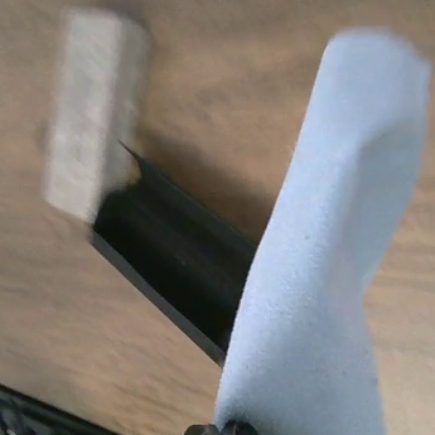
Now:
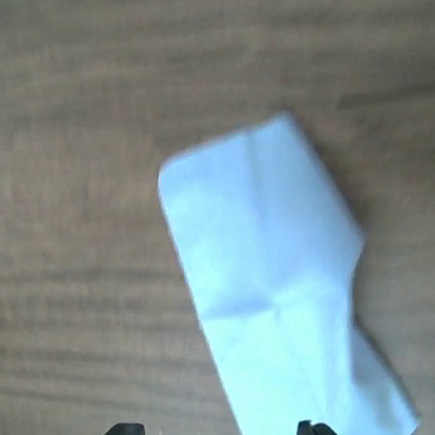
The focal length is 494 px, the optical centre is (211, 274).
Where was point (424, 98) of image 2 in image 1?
out of view
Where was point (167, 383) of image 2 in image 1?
out of view
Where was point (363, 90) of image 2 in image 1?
out of view
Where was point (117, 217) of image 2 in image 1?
out of view
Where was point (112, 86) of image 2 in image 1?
out of view
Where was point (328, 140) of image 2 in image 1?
out of view
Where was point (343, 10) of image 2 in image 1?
out of view
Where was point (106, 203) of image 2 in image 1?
out of view
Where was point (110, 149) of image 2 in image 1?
out of view
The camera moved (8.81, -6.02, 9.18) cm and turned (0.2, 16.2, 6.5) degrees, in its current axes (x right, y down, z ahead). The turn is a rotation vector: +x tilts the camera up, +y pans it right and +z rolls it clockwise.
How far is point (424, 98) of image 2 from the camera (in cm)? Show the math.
Match in image 1: out of view, so can't triangulate
Depth by eye ≈ 16.2 cm
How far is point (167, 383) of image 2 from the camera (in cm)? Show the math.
Match in image 1: out of view, so can't triangulate
Depth by eye ≈ 21.3 cm
